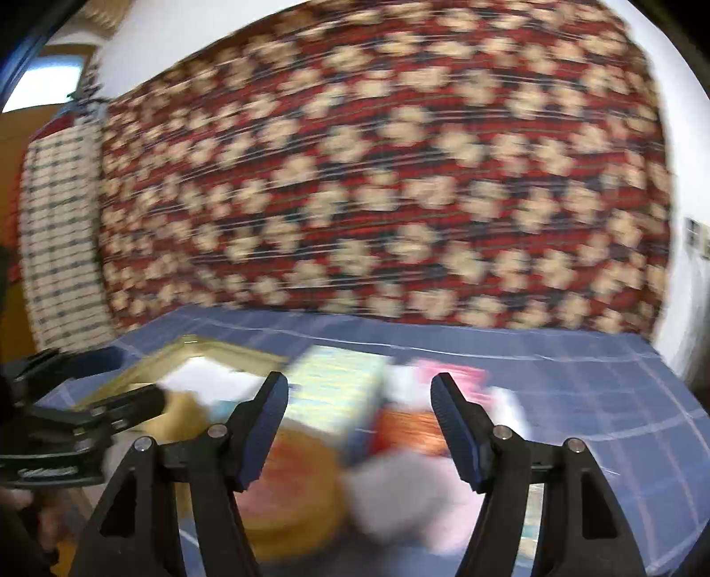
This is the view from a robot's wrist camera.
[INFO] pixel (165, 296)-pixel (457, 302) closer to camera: Pixel (457, 302)
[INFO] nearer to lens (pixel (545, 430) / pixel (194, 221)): Pixel (545, 430)
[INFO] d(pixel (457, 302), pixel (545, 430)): 30 centimeters
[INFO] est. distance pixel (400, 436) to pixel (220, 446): 19 centimeters
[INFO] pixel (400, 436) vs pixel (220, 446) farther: Pixel (400, 436)
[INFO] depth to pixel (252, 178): 47 centimeters
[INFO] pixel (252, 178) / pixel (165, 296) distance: 52 centimeters
